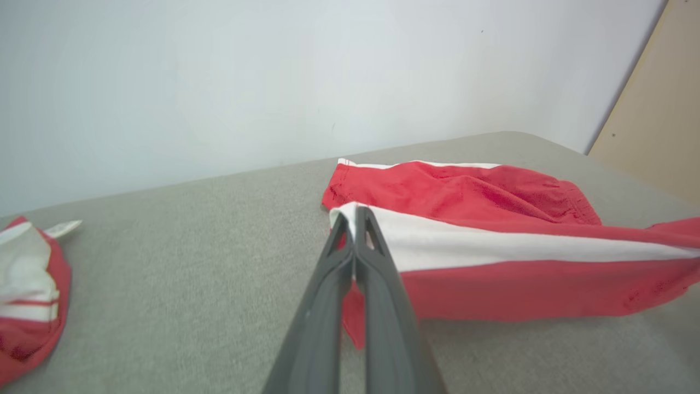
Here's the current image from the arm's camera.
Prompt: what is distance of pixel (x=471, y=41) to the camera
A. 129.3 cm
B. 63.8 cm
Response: B.

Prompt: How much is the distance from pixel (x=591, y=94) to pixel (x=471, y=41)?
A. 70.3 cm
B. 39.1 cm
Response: A.

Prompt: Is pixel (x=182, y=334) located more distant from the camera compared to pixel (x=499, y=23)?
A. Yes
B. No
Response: B.

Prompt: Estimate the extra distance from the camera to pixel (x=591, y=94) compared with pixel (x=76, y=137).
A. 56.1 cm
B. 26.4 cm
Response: A.

